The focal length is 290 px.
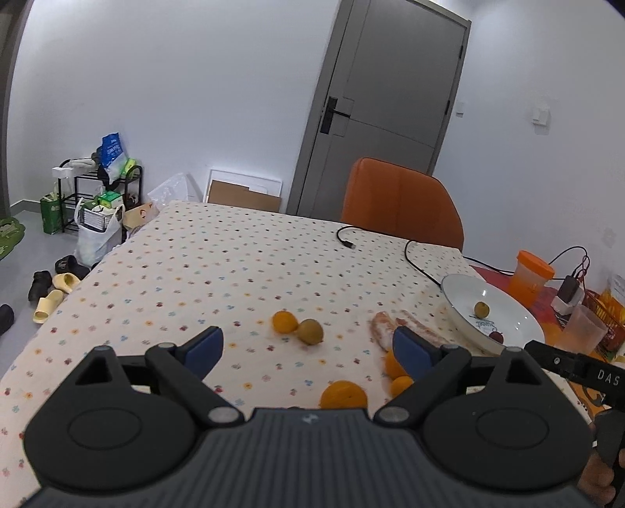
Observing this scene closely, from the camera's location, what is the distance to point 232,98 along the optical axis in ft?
5.005

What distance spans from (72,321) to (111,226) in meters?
1.466

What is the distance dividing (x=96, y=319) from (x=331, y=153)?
1703 millimetres

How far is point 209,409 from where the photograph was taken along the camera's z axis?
0.198 ft

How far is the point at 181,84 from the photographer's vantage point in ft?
4.708

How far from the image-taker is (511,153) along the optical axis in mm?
1091

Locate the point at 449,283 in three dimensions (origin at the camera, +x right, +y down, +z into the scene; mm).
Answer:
(232, 38, 444)

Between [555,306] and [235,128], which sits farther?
[235,128]

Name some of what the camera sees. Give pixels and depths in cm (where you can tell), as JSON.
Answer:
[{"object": "black cable", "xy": [420, 270]}, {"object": "orange fruit", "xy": [284, 321], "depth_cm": 29.8}, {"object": "plate", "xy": [508, 328], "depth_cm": 40.8}, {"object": "yellow-green fruit", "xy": [311, 331], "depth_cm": 29.2}]

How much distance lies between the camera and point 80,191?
1.614m

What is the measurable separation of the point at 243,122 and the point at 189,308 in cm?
160.8

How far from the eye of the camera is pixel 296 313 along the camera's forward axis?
1.119ft

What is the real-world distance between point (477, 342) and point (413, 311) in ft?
0.355

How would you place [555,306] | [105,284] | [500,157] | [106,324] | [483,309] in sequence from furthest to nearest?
[500,157] > [555,306] > [483,309] > [105,284] > [106,324]

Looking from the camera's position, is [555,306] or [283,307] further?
[555,306]

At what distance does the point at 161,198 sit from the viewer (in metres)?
1.529

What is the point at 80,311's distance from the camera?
0.768 ft

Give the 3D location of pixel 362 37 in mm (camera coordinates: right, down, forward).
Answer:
(324, -1375, 1385)
